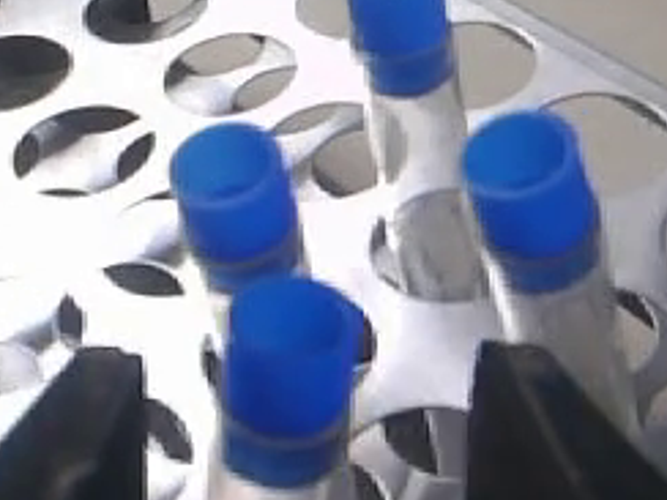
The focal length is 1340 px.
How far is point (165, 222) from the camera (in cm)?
18.2
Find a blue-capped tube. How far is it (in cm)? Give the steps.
Position in the image: (534, 203)
Edges: (492, 292), (606, 265)
Apparent size = sqrt((606 - 492)**2 + (292 - 265)**2) = 117 px
True size ~ 1.1 cm
Depth = focal length * true size / apparent size = 1340 * 1.1 / 117 = 12.6 cm
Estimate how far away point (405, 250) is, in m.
0.169
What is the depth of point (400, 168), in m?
0.164
